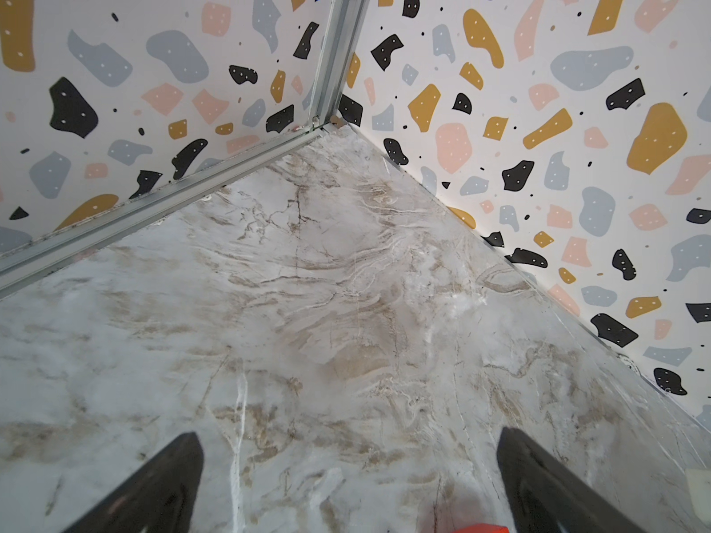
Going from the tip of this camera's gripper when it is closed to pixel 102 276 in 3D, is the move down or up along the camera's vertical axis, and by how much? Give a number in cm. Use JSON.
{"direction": "up", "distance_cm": 4.7}

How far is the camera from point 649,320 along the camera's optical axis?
399mm

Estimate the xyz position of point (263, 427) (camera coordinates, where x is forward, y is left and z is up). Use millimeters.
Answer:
(218, 69, -113)

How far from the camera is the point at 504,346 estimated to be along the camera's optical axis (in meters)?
0.343

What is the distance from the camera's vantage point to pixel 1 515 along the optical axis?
0.154 metres

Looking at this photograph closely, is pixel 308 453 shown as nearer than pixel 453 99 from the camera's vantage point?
Yes

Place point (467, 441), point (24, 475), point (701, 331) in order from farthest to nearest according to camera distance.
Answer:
point (701, 331), point (467, 441), point (24, 475)

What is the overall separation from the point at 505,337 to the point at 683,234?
221mm

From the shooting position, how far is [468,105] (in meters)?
0.392

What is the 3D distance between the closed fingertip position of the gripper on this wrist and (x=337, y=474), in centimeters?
15.6

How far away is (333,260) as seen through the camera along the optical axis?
0.320m

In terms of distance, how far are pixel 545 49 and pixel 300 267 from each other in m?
0.335

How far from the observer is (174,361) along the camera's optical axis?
0.220m

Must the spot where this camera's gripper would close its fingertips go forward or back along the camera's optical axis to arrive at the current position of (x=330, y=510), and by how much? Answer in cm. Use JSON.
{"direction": "forward", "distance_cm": 11.3}

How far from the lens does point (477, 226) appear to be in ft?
1.529

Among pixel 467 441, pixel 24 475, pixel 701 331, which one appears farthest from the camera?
pixel 701 331

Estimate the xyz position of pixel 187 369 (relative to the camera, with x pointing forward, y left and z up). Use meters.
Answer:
(0.220, 0.126, -0.073)

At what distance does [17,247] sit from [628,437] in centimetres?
65.2

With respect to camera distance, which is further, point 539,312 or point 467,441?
point 539,312

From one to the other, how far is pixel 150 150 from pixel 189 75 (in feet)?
0.265

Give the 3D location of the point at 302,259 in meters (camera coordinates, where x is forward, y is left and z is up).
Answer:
(0.308, 0.055, 0.005)

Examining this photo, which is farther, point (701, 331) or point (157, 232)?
point (701, 331)

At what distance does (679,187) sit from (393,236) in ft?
0.991

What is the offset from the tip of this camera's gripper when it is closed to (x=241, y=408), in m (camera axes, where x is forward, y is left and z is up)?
(0.128, 0.084, -0.045)

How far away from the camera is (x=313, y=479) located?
0.211 metres

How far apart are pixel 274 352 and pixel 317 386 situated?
0.148 feet

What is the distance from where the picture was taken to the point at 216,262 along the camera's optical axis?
0.273m
